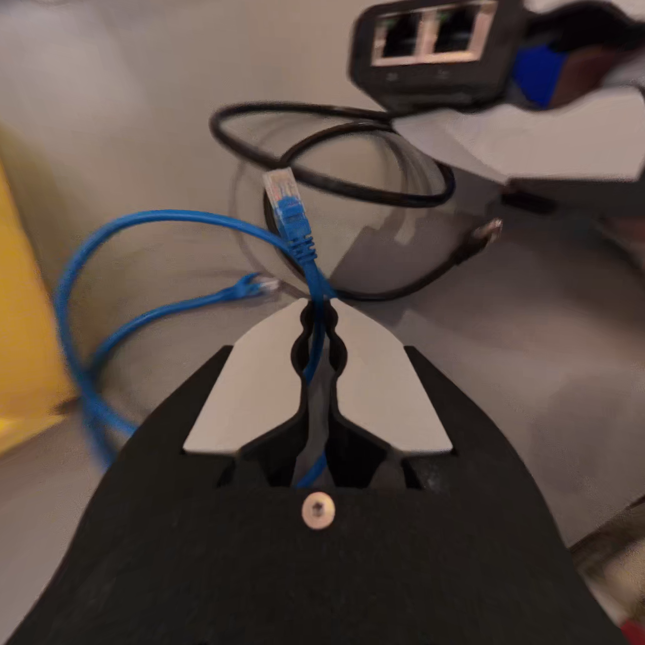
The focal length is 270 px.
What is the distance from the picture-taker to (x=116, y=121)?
22.1 centimetres

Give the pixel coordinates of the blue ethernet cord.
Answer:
(315, 279)

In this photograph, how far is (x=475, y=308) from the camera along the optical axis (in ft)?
0.606

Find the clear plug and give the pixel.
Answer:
[279,185]

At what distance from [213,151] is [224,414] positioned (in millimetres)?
224

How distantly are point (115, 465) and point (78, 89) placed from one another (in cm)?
32.5

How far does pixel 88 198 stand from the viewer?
20.4 centimetres

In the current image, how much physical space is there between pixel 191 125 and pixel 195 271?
129mm

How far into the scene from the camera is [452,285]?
189 mm

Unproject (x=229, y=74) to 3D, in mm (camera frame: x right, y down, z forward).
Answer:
(-80, -215, 235)

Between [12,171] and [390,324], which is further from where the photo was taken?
[12,171]

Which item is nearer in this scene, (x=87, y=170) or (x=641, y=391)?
(x=641, y=391)

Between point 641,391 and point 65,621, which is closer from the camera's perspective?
point 65,621

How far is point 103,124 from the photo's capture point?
22.0 cm

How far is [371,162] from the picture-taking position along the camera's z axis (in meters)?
0.215

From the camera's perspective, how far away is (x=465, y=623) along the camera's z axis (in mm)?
37

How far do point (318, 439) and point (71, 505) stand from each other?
14.6cm

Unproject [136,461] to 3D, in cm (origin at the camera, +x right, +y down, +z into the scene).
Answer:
(-4.2, 3.1, 6.0)

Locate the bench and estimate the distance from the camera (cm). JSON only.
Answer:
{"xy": [104, 104], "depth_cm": 22.4}

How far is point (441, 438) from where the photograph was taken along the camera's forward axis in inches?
2.57
